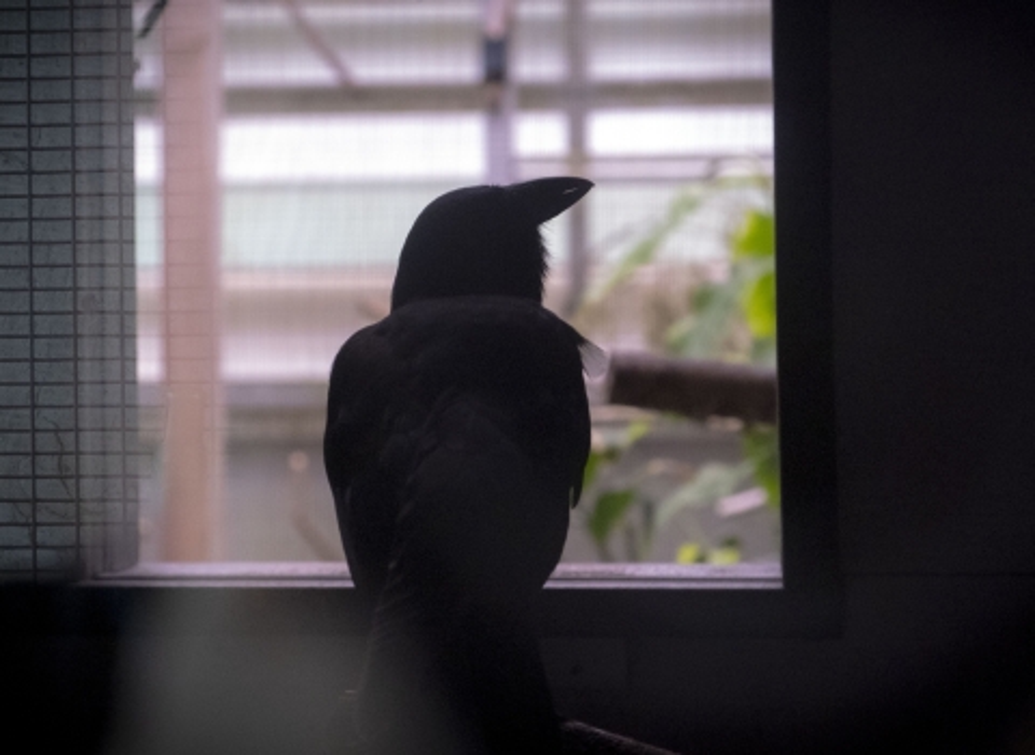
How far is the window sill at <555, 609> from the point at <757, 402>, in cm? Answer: 56.5 centimetres.
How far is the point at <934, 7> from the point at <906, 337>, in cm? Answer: 26.6 centimetres.
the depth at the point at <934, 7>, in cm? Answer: 118.6 centimetres.
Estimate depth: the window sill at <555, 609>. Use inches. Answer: 46.7 inches.
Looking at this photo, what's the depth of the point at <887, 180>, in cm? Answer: 119.0 centimetres.
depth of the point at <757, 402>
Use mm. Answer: 1671 millimetres.
